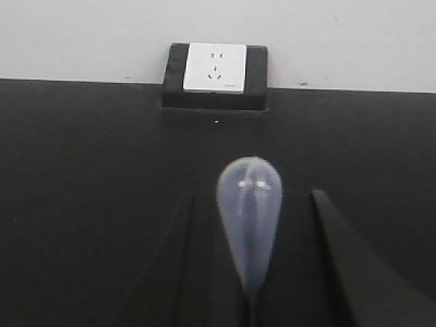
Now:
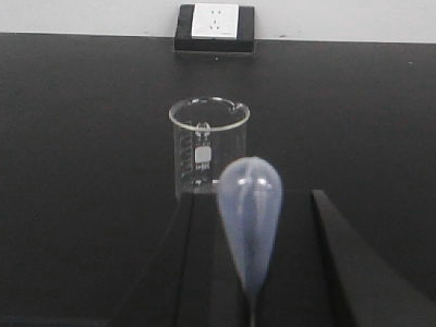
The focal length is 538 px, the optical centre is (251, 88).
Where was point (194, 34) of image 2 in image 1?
[188, 86]
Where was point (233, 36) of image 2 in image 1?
[239, 89]
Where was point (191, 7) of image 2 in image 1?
[184, 47]
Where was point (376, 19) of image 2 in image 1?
[427, 63]
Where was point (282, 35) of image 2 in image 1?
[304, 83]
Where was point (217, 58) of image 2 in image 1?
[217, 120]
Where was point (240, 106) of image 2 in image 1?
hidden
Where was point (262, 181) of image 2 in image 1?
moved
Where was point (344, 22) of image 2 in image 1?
[385, 67]
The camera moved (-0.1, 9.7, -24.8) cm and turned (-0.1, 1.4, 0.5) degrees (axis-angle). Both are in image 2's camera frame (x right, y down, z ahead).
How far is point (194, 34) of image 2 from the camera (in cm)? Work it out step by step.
Match in image 1: (188, 86)
Lens distortion: small
Without the rotation = (188, 86) rotated by (0.1, -1.4, -0.5) degrees = (175, 86)
Shift in y = 86 - 34 = 52 px
Pixels from centre = 86 - 88 = -2 px
Depth = (focal length * move down - pixels from centre * move ahead) / shift = (538 * 9.7 - (-2) * (-24.8)) / 52 = (5218.6 - 49.6) / 52 = 5169 / 52 = 99.4 cm
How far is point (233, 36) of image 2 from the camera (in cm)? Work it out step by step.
Match in image 1: (239, 89)
Lens distortion: small
Without the rotation = (239, 89) rotated by (0.1, -1.4, -0.5) degrees = (226, 88)
Shift in y = 88 - 36 = 52 px
Pixels from centre = 88 - 88 = 0 px
Depth = (focal length * move down - pixels from centre * move ahead) / shift = (538 * 9.7 - 0 * (-24.8)) / 52 = (5218.6 - 0) / 52 = 5218.6 / 52 = 100.4 cm
